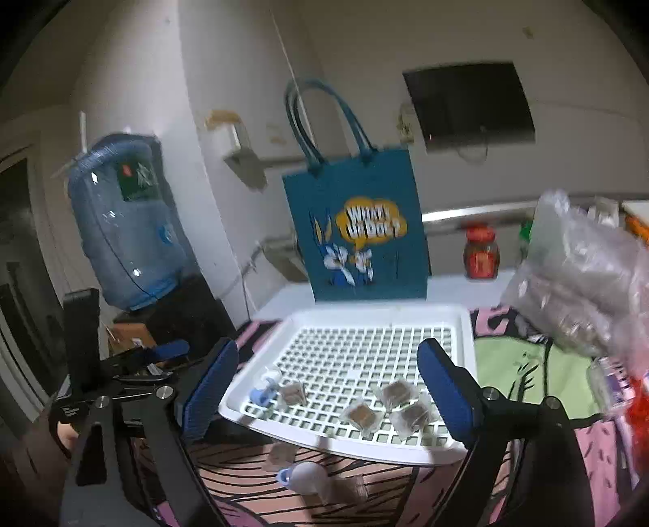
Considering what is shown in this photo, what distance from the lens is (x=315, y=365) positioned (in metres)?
0.36

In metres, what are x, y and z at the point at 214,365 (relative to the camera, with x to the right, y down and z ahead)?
(-0.045, 0.038, 0.089)

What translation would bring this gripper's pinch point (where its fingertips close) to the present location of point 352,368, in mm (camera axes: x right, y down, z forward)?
(36, 100, 205)

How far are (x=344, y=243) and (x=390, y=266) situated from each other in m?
0.11

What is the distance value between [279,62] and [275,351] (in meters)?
1.15

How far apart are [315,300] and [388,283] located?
0.585 ft

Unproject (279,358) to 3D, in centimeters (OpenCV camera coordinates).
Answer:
(-7.8, 14.3, 39.1)

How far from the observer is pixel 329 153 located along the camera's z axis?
3.920 feet

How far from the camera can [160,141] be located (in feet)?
1.69

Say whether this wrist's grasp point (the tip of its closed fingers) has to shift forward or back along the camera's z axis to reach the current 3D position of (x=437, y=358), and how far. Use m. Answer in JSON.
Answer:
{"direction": "back", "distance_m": 0.035}

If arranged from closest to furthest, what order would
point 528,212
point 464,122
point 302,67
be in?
1. point 528,212
2. point 302,67
3. point 464,122

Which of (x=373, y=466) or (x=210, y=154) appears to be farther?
(x=210, y=154)

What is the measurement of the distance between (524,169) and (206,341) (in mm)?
1817

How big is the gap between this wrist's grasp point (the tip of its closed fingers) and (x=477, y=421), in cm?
8.6

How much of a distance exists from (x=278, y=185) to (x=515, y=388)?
0.81 meters

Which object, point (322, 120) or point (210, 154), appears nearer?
point (210, 154)

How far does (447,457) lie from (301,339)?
0.32 metres

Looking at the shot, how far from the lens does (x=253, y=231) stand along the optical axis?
0.66 m

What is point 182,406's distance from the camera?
0.211ft

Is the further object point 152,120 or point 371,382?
point 152,120

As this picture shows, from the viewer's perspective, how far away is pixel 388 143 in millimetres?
1385

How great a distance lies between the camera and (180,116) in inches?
18.26

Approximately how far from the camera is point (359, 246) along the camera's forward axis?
0.50 meters

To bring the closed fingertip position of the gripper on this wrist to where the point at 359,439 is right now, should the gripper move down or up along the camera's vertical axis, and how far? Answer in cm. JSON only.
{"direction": "down", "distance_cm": 14.2}

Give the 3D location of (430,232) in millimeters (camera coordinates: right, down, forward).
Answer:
(232, -87, 519)

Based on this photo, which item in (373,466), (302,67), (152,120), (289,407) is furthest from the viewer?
(302,67)

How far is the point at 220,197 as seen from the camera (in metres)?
0.55
